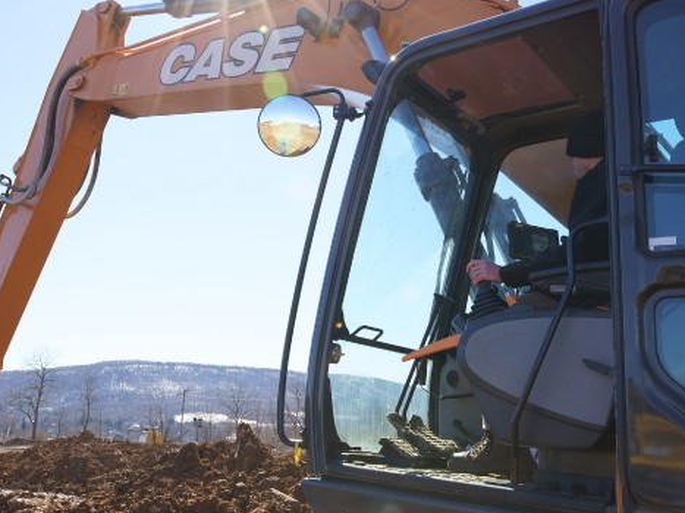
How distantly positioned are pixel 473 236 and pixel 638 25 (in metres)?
1.76

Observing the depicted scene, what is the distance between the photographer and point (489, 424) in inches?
110

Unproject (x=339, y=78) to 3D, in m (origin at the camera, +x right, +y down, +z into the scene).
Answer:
(-0.02, -0.87, 4.29)

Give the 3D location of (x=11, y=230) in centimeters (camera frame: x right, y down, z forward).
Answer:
(-211, -16, 552)

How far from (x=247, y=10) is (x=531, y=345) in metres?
2.89

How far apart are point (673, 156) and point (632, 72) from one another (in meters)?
0.27

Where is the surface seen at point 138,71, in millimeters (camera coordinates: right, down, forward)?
(-1231, -1119, 5244)

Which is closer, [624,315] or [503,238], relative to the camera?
[624,315]

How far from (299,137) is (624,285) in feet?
4.67

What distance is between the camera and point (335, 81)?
430cm

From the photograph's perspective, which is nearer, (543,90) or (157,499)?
(543,90)

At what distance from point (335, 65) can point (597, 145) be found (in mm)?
1509

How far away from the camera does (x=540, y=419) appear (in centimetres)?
256

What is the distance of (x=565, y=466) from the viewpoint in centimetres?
254

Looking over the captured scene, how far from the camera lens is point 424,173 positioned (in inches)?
150

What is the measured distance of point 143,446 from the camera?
15206 millimetres

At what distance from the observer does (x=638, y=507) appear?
85.0 inches

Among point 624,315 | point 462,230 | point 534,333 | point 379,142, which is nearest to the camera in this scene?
point 624,315

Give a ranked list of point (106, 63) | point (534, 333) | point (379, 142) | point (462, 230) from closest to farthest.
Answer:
point (534, 333) < point (379, 142) < point (462, 230) < point (106, 63)

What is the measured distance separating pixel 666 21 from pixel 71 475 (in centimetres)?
1045

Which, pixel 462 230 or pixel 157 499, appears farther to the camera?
pixel 157 499

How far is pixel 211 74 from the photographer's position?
484 centimetres

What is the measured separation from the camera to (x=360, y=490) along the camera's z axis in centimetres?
285
